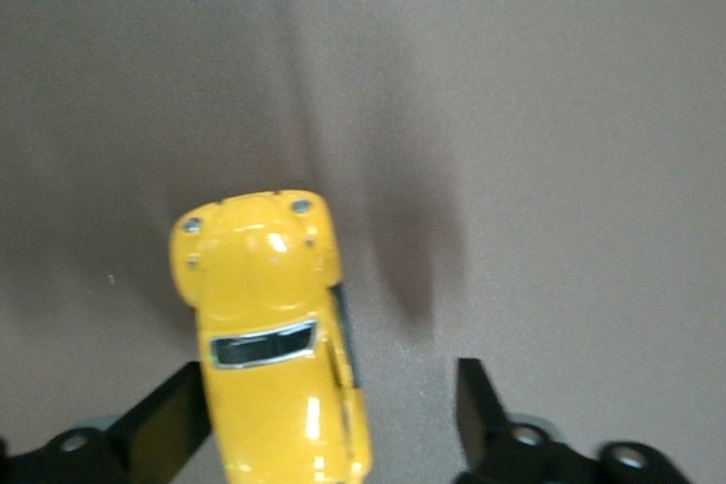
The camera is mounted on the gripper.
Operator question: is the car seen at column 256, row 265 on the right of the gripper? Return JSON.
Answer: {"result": false}
